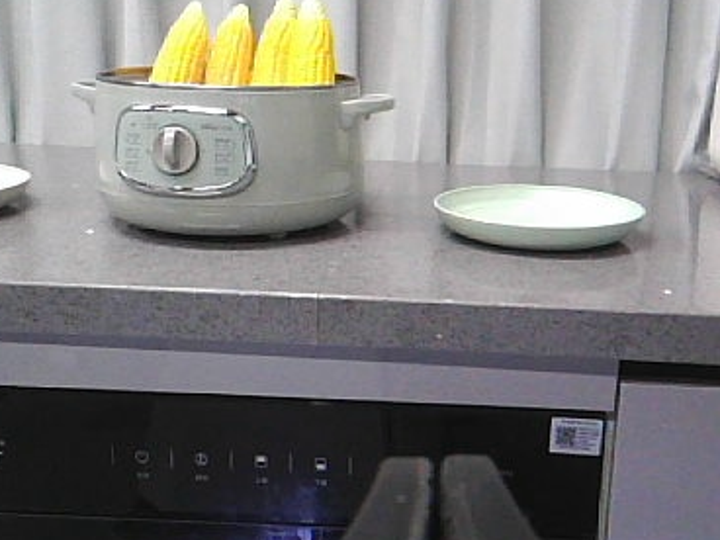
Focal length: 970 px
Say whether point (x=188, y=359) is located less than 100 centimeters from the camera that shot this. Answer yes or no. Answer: yes
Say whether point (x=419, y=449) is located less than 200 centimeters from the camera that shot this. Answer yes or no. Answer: yes
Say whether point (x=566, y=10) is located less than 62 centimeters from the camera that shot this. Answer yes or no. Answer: no
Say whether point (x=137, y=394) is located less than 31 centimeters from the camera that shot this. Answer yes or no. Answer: no
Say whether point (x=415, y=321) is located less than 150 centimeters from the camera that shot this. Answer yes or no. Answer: yes
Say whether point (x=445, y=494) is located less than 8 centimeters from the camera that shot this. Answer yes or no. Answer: no
